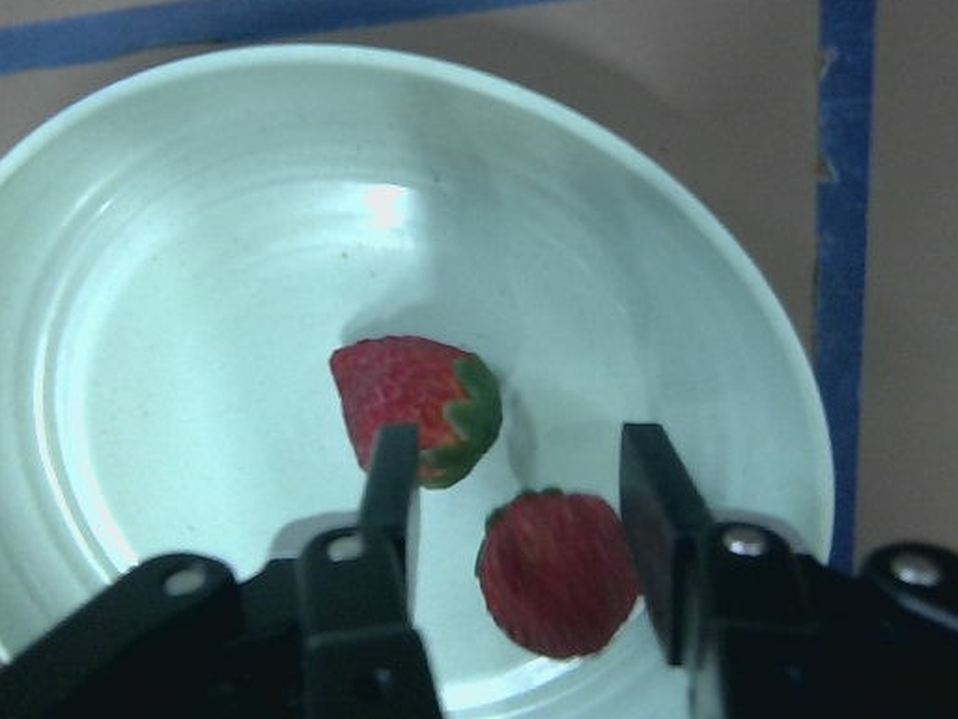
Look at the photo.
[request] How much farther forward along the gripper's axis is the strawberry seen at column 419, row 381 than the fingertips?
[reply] 12 mm.
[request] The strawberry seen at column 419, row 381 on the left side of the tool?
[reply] Yep.
